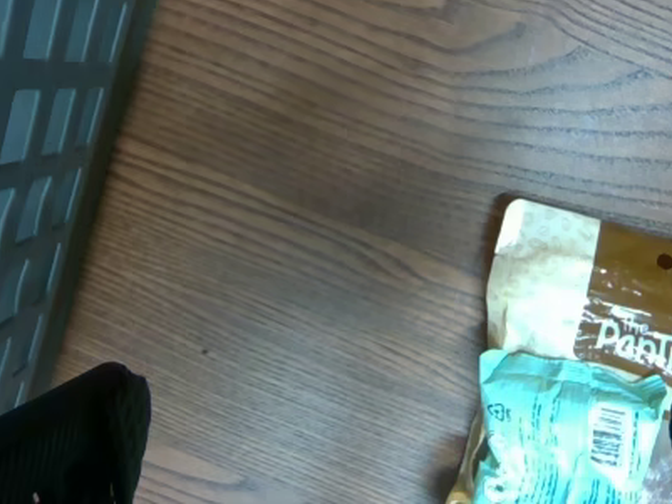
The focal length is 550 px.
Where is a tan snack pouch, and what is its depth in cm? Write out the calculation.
Location: (619, 297)
Opposite edges: (625, 373), (664, 239)
Apparent span = sqrt((664 - 625)^2 + (373 - 239)^2) = 140 px
True span: about 6.5 cm
Depth = focal length * true span / apparent span = 550 * 6.5 / 140 = 25.5 cm
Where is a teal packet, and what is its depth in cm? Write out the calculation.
Location: (573, 419)
Opposite edges: (485, 426), (656, 433)
Apparent span = sqrt((656 - 485)^2 + (433 - 426)^2) = 171 px
True span: about 7.4 cm
Depth = focal length * true span / apparent span = 550 * 7.4 / 171 = 23.8 cm
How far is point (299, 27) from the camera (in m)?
0.265
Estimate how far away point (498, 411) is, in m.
0.252
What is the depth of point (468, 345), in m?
0.287
